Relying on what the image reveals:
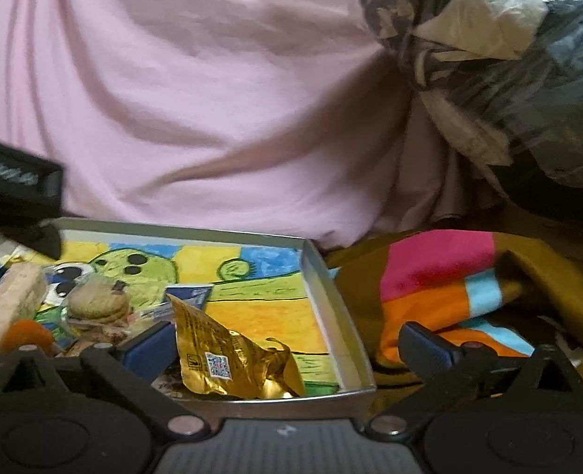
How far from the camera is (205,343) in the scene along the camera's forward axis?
16.5 centimetres

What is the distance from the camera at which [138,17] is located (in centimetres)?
37.7

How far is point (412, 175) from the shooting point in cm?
44.7

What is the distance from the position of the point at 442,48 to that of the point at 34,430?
364mm

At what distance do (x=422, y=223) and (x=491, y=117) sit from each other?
17.5 centimetres

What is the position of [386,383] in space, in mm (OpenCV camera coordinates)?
(60, 92, 198)

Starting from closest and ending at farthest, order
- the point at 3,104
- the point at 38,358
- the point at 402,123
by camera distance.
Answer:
the point at 38,358 → the point at 3,104 → the point at 402,123

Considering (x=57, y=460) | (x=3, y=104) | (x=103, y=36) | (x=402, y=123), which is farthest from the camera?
(x=402, y=123)

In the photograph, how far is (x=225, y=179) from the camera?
40.9 cm

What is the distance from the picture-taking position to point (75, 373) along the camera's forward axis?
7.3cm

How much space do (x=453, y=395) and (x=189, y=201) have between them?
0.373 m

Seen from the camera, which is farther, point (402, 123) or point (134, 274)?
point (402, 123)

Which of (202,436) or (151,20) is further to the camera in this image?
(151,20)

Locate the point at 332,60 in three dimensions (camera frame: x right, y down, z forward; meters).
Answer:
(0.057, -0.246, 0.438)

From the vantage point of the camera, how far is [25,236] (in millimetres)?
115

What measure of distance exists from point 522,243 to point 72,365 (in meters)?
0.274

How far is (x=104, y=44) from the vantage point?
0.366 meters

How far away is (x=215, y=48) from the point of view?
411 mm

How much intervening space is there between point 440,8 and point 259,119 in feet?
0.807

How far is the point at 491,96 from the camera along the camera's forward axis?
0.265 m

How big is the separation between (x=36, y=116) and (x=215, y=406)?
43.6cm

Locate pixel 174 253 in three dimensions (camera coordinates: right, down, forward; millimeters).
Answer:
(-129, 18, 367)

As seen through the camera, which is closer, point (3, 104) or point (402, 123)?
point (3, 104)
